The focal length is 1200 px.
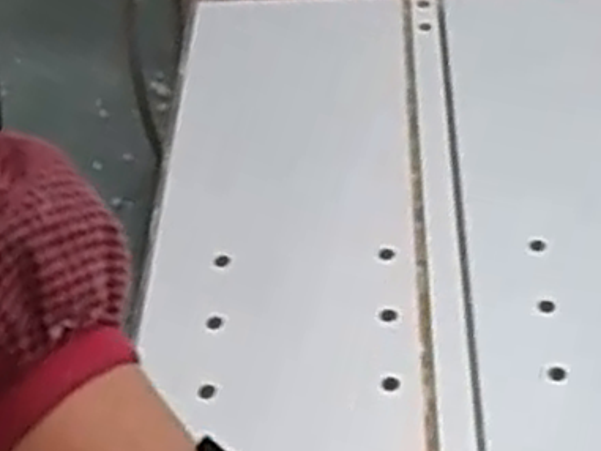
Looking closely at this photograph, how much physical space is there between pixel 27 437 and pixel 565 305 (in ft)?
0.75

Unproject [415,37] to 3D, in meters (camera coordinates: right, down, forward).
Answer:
(0.055, -0.090, 0.565)

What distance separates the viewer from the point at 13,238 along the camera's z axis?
275 mm

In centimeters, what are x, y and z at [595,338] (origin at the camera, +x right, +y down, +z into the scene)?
(10.6, 4.1, 42.4)

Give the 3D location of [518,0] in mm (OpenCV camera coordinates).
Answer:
(108, -112, 584)

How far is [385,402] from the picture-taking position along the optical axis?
0.42 meters

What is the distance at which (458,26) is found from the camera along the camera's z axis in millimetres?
572

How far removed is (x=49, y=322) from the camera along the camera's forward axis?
0.918ft

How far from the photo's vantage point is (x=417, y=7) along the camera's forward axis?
570 mm

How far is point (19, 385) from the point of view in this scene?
27.6 cm

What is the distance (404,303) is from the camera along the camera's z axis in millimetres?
446

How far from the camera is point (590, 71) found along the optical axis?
0.55 meters

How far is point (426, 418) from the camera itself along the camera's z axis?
1.352 feet
